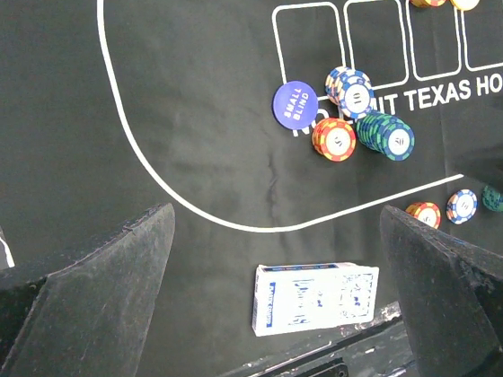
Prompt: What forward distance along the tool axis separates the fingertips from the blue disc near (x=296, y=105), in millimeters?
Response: 192 mm

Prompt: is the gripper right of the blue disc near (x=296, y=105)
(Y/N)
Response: N

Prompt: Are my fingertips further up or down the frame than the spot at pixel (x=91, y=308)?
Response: up

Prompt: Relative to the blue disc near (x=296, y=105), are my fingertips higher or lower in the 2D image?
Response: lower

